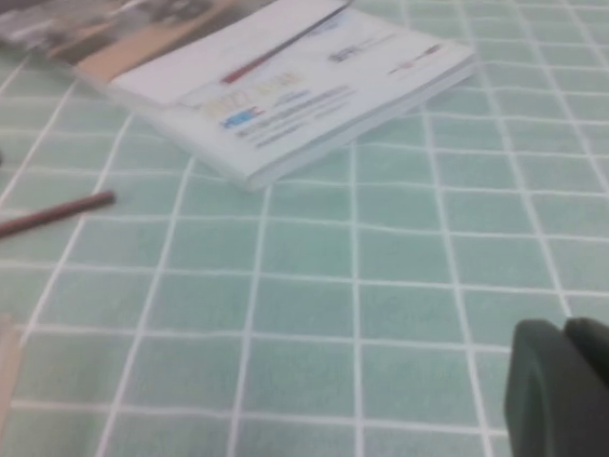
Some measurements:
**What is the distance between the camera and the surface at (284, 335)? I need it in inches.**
11.3 inches

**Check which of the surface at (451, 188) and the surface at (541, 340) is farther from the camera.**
the surface at (451, 188)

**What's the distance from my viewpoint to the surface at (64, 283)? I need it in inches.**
12.2 inches

